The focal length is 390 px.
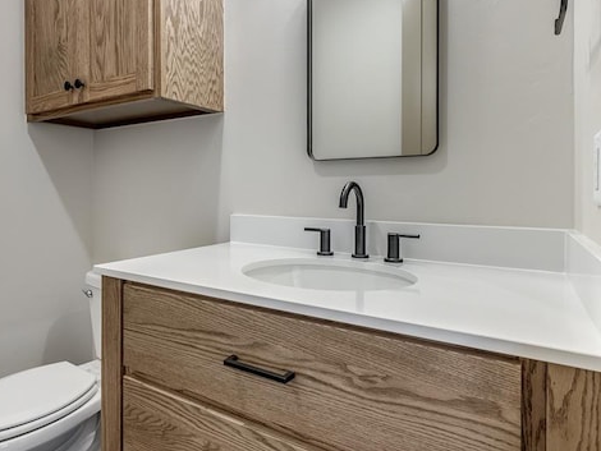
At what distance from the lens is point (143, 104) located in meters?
1.27

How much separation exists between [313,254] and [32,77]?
4.28ft

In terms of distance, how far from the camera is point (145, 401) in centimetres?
89

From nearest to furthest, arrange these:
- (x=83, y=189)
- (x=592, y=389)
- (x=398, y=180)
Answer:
1. (x=592, y=389)
2. (x=398, y=180)
3. (x=83, y=189)

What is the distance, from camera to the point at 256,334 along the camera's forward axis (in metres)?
0.73

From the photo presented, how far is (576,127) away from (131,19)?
1.22 meters

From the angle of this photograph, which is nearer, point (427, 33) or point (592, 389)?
point (592, 389)

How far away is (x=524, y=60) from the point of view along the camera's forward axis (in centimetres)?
93

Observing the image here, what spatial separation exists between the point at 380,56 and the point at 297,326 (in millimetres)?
803

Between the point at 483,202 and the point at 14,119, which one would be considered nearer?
the point at 483,202

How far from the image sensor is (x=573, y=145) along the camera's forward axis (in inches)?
35.6

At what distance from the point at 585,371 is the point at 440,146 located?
0.66 m

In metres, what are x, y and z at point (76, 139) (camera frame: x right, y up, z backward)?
(-1.03, 0.39, -1.69)

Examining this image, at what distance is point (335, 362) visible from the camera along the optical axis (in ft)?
2.13

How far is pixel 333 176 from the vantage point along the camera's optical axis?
1196 mm

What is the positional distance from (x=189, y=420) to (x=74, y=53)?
124 cm

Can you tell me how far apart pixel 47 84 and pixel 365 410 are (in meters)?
1.53

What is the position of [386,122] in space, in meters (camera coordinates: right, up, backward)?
(0.24, 0.29, -1.10)

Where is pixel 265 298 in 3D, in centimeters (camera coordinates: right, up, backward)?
(-6, -13, -70)

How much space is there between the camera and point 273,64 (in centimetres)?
126

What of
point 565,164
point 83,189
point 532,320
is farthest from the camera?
point 83,189

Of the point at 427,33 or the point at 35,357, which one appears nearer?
the point at 427,33

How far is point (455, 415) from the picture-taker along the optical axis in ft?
1.87
